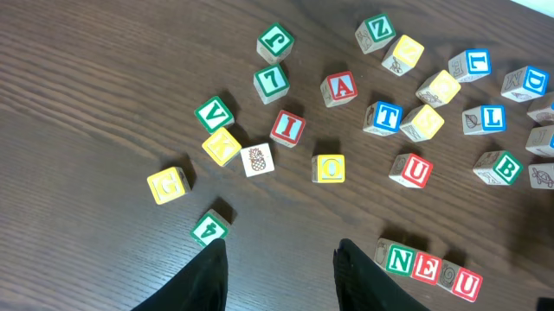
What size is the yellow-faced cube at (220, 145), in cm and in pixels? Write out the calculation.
True size ≈ 3.1 cm
Opposite edges: (212, 136), (232, 158)
Size in the image = √((232 − 212)² + (158 − 136)²) = 30 px
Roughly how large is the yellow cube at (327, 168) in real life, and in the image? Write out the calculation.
True size ≈ 3.4 cm
Opposite edges: (312, 168), (344, 168)
Size in the image = 344 − 312 = 32 px
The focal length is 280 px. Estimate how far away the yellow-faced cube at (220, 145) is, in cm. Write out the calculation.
Distance from the camera = focal length × true size ÷ size in the image = 280 × 3.1 ÷ 30 = 28.9 cm
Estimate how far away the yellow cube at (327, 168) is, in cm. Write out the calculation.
Distance from the camera = focal length × true size ÷ size in the image = 280 × 3.4 ÷ 32 = 29.8 cm
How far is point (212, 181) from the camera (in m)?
0.316
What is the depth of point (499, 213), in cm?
34.9
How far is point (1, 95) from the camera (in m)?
0.300
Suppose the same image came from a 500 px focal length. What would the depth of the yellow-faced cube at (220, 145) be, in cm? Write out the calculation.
Distance from the camera = focal length × true size ÷ size in the image = 500 × 3.1 ÷ 30 = 51.7 cm
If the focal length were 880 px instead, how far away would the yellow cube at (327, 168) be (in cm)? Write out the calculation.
Distance from the camera = focal length × true size ÷ size in the image = 880 × 3.4 ÷ 32 = 93.5 cm
